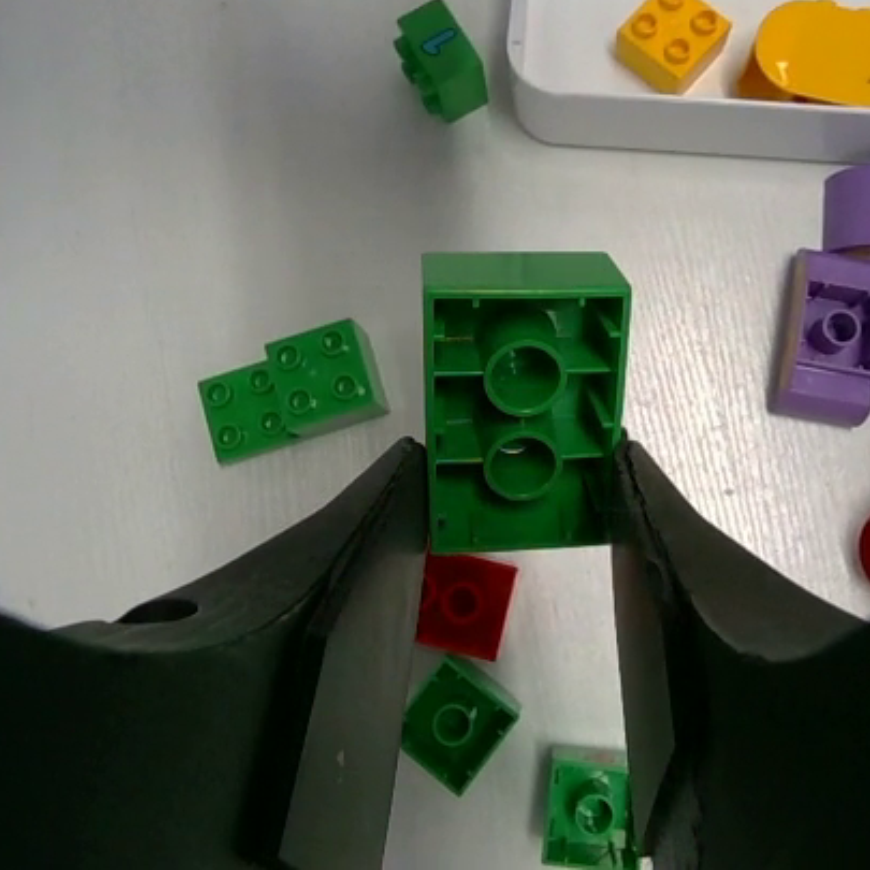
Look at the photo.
(1) Placing cropped thumbnails of the green two-by-two brick at pixel [525, 398] and the yellow brick at pixel [675, 33] side by side in their original left-to-right order, which would be at the left end, the yellow brick at pixel [675, 33] or the green two-by-two brick at pixel [525, 398]?
Solution: The green two-by-two brick.
(2) A time-of-flight sensor at the camera times light round trips. Which gives the shorter round trip: the green two-by-two brick at pixel [525, 398] or the yellow brick at pixel [675, 33]?
Solution: The green two-by-two brick.
(3) Working up from the photo's lower edge, would the yellow brick at pixel [675, 33] be met later than the green two-by-two brick at pixel [525, 398]?
Solution: Yes.
(4) Is it untrue that the green two-by-two brick at pixel [525, 398] is not left of the yellow brick at pixel [675, 33]?
Solution: Yes.
(5) Which of the yellow brick at pixel [675, 33] or the green two-by-two brick at pixel [525, 398] could the wrist camera touch with a shorter straight move?
Solution: The green two-by-two brick.
